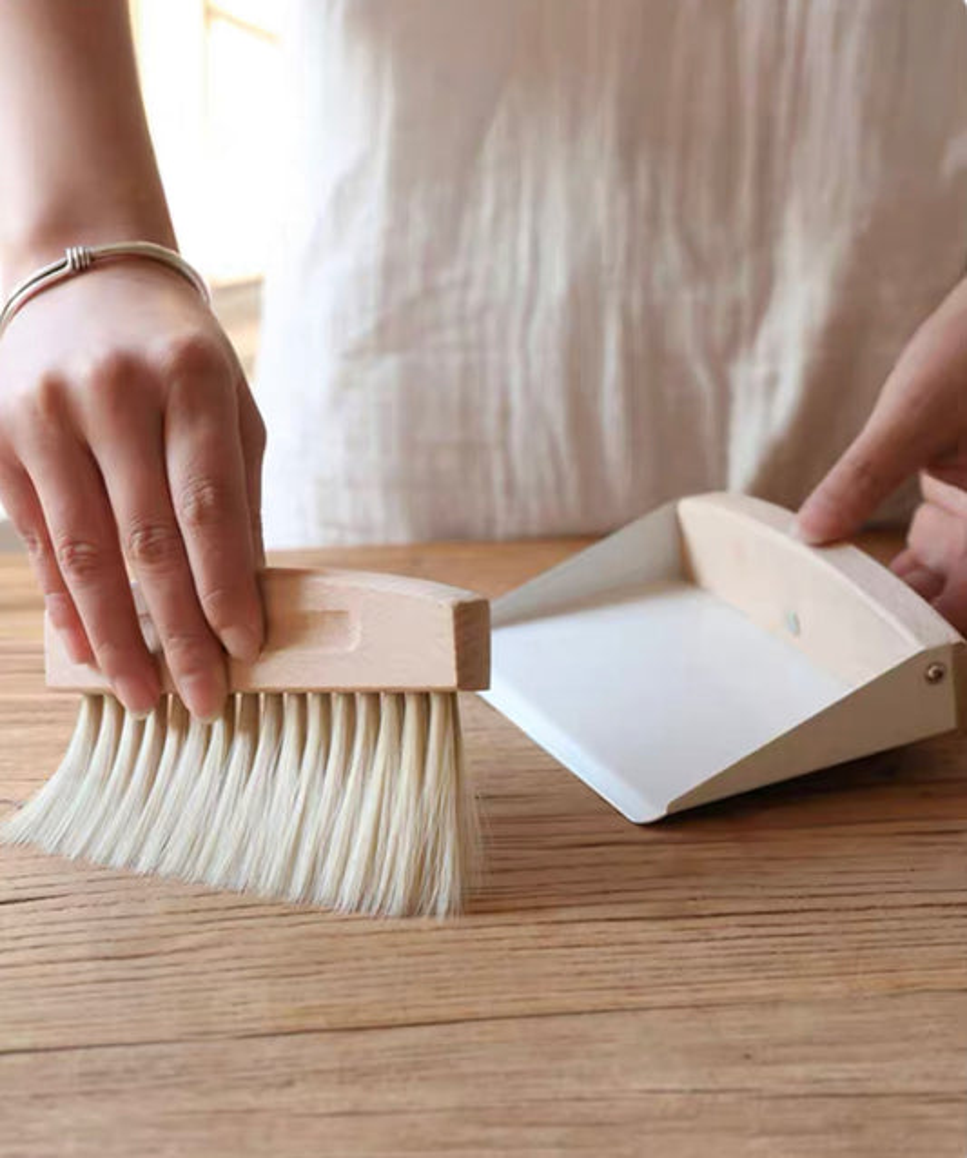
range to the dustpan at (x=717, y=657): 29.1 in
